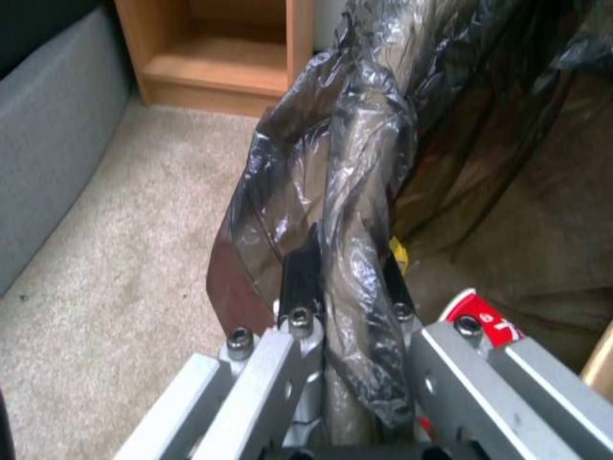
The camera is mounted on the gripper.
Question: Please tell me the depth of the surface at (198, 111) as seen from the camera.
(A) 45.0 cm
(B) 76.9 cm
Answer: (B) 76.9 cm

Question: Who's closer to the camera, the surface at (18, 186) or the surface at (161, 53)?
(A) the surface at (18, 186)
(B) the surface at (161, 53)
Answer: (A) the surface at (18, 186)

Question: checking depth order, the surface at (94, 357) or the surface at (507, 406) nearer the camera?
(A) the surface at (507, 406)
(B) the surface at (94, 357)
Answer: (A) the surface at (507, 406)

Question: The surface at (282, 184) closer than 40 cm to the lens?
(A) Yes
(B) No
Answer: (A) Yes

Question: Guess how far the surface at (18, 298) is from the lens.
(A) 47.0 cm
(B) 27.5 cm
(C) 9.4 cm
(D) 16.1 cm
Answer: (A) 47.0 cm

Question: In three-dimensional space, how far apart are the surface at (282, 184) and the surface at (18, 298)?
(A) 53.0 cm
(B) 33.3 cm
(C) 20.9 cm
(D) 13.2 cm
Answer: (A) 53.0 cm

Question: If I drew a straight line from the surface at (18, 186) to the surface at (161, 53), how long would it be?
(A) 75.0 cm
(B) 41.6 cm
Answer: (B) 41.6 cm

